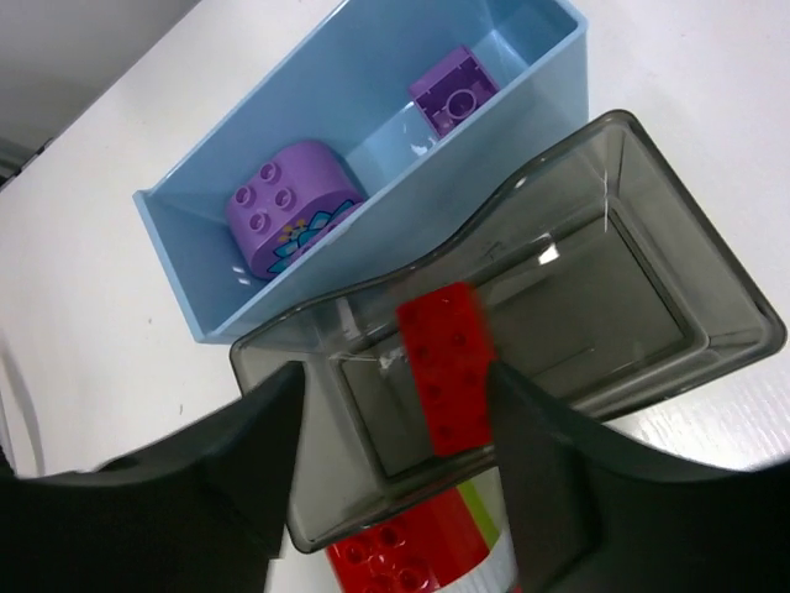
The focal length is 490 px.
The camera sees the red lego near x=451, y=352 at a depth of 19.2 cm.
Side to side, the width of the red lego near x=451, y=352 is about 3.2 cm.
From one end to the other, the red lego near x=451, y=352 is roughly 6.3 cm.
